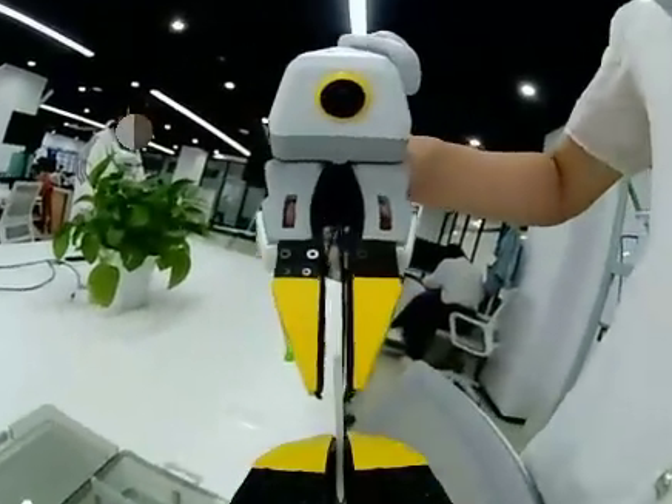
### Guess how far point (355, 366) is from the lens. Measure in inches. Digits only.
4.4

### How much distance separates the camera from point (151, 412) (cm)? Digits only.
32.2

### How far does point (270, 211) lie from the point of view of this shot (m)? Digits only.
0.162

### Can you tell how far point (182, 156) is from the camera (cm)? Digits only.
481.2

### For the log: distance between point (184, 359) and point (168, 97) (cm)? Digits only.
524.2

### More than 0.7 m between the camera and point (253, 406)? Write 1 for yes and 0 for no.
0

